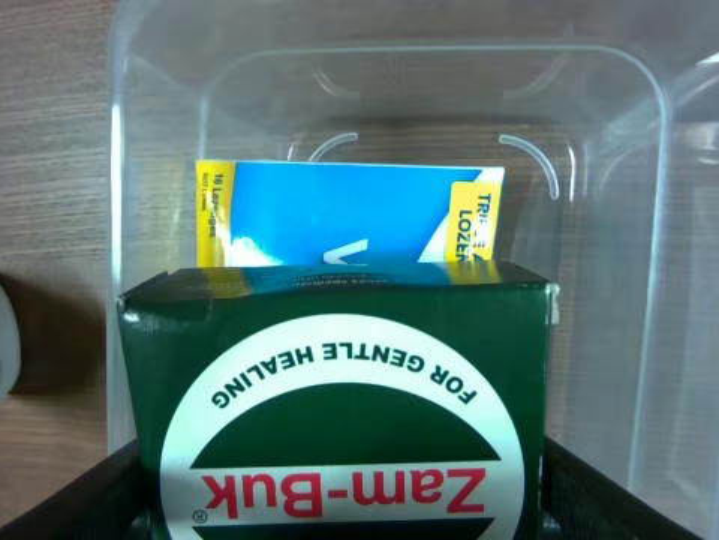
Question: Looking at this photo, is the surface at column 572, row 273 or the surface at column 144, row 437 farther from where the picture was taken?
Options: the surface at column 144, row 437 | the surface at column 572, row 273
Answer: the surface at column 572, row 273

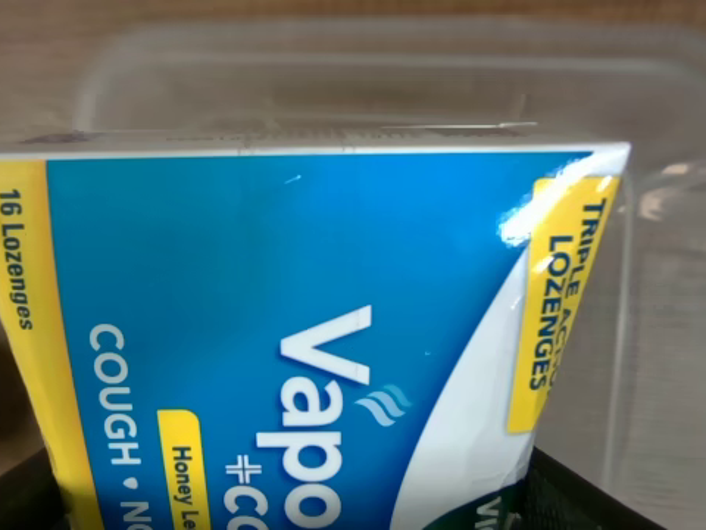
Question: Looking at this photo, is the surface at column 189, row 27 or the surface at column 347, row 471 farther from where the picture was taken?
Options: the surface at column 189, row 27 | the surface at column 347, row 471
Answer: the surface at column 189, row 27

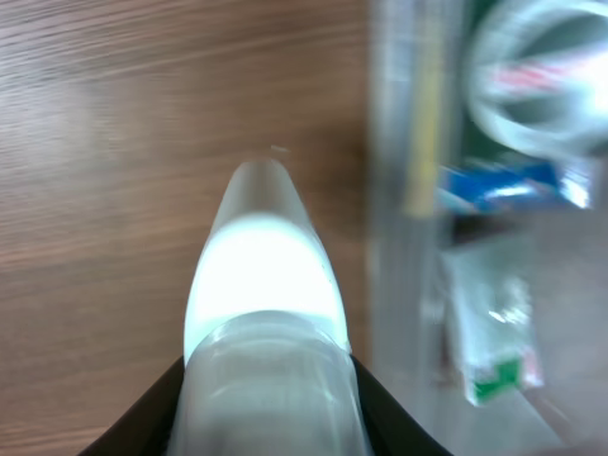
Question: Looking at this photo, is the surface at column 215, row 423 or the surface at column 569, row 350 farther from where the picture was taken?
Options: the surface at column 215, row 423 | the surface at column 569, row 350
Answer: the surface at column 569, row 350

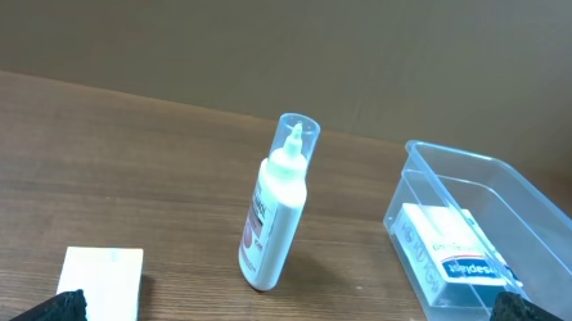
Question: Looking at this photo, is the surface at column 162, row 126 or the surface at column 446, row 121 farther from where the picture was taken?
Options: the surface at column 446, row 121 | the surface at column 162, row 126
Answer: the surface at column 446, row 121

